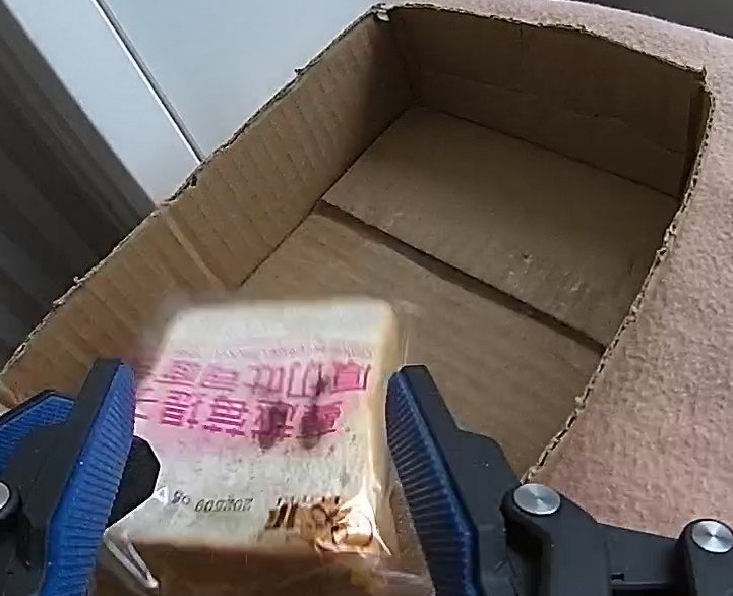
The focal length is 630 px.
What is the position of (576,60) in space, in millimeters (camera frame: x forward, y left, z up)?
(231, -88, 92)

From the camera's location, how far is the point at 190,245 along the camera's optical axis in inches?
9.79

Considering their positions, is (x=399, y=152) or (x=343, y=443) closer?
(x=343, y=443)

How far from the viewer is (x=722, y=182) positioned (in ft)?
0.794

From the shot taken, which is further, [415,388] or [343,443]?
[343,443]

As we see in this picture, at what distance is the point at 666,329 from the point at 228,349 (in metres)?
0.160

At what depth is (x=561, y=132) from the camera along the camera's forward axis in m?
0.263

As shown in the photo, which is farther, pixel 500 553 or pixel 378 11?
pixel 378 11

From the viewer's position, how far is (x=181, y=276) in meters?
0.251

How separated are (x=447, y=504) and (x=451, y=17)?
22.9cm

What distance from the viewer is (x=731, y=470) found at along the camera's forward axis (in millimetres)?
183

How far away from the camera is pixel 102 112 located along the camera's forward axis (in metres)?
0.258

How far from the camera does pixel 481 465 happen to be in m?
0.092

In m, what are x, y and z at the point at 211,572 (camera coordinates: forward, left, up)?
(0.152, 0.038, -0.074)

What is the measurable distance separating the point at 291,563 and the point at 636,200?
0.195 meters

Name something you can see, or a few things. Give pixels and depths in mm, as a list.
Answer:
- open cardboard box [466,196]: 272 mm

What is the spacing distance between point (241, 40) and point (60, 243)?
206 mm

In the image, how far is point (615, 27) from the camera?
305 millimetres
